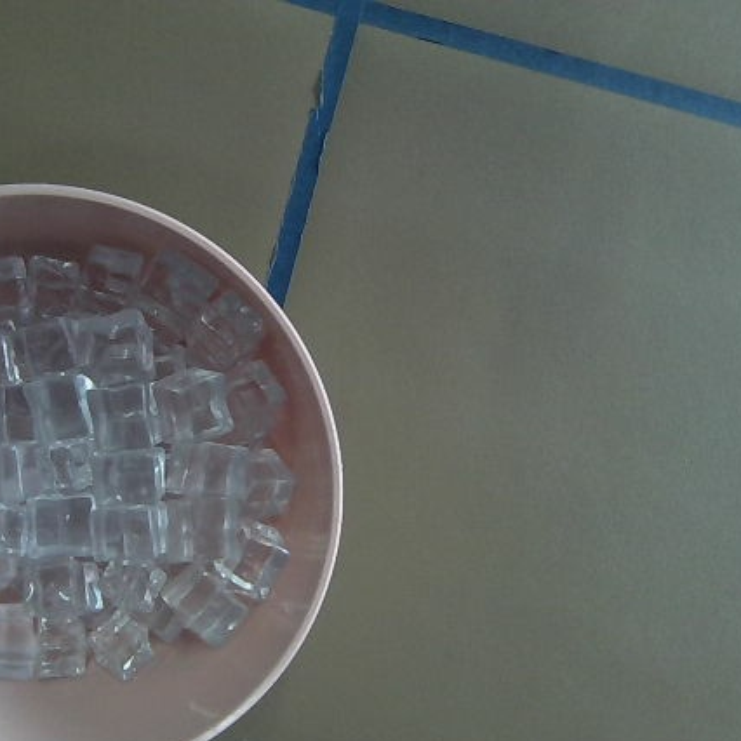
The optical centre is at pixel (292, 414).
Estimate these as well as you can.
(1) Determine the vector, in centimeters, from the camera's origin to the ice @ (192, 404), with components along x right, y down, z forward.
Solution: (-3.8, -0.4, 30.1)
